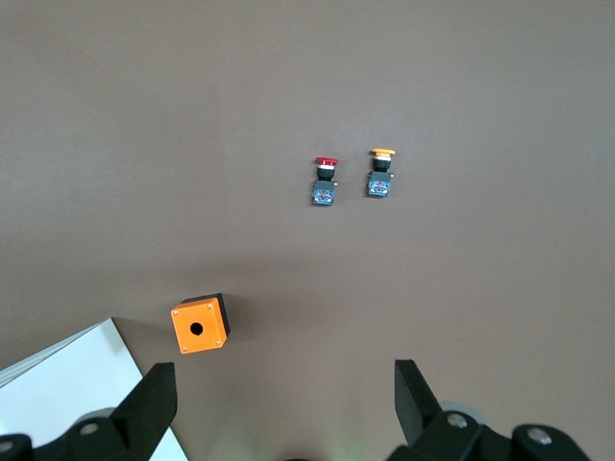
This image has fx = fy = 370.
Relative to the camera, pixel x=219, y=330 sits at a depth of 0.615 m.
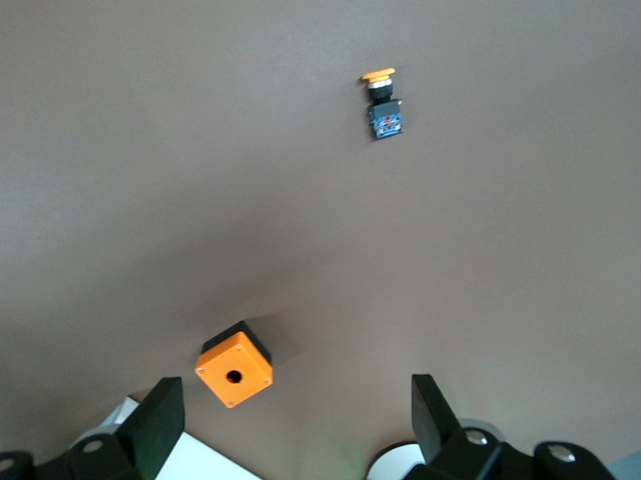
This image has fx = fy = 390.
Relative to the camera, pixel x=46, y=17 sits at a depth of 0.415 m.
